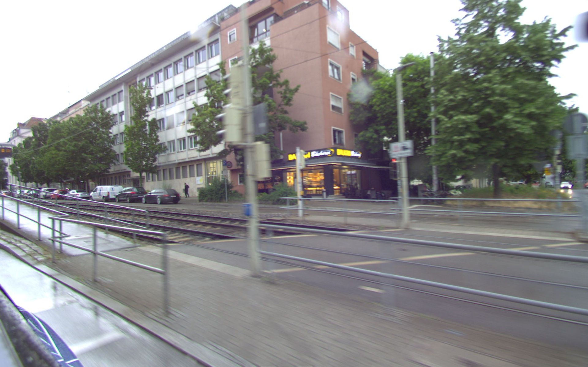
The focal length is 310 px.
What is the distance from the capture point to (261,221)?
508 inches

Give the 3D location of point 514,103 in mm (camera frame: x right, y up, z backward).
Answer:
(12127, 4129, -16492)

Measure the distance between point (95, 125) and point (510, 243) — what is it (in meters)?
51.0

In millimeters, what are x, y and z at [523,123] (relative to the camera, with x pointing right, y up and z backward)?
(12256, 3033, -16026)

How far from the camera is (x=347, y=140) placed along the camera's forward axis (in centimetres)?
2724

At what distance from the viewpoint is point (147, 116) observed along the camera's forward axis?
1477 inches

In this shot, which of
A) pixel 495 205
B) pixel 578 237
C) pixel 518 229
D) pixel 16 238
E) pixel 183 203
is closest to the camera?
pixel 578 237

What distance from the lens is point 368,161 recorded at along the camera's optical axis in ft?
99.4

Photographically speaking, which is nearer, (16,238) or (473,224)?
(16,238)

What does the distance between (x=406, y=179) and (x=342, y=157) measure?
10231 millimetres

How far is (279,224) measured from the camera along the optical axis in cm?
1216

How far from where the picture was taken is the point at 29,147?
6711 cm

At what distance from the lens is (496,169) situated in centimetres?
1988

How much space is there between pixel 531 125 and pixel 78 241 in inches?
784

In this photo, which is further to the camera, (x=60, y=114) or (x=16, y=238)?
(x=60, y=114)

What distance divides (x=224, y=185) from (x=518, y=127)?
2084cm

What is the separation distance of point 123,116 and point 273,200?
36006 millimetres

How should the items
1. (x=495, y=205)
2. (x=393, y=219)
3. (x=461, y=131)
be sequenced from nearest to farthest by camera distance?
(x=393, y=219)
(x=461, y=131)
(x=495, y=205)

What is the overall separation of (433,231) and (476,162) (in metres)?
11.0

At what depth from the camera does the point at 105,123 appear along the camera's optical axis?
143 ft

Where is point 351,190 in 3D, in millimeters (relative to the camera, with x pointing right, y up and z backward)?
(5681, -765, -27900)

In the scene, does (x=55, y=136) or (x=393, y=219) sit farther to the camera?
(x=55, y=136)

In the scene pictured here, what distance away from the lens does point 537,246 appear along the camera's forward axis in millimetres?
6815
